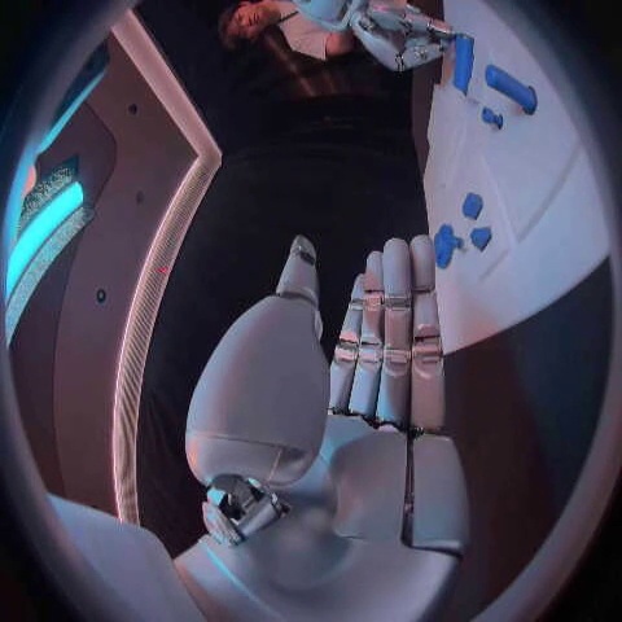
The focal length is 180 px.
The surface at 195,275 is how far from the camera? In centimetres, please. I'd say 105.4 cm.
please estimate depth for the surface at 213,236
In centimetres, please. It's roughly 110.9 cm from the lens.
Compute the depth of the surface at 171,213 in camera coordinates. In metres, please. It's roughly 1.183 m from the lens.
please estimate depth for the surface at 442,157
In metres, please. The surface at 442,157 sits about 0.213 m away.
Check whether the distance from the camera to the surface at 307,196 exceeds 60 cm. Yes
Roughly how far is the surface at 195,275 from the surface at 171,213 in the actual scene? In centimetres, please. Roughly 68.8 cm.
